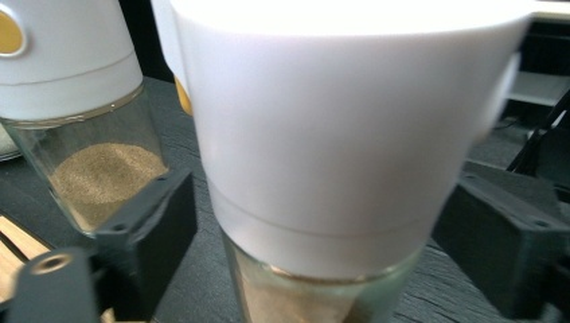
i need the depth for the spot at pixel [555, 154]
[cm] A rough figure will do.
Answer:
About 84 centimeters.
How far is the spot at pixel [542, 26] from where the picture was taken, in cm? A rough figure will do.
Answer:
About 142 centimeters.
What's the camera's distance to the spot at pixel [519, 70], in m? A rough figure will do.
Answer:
About 1.54 meters.
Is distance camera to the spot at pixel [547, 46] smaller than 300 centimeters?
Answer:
Yes.
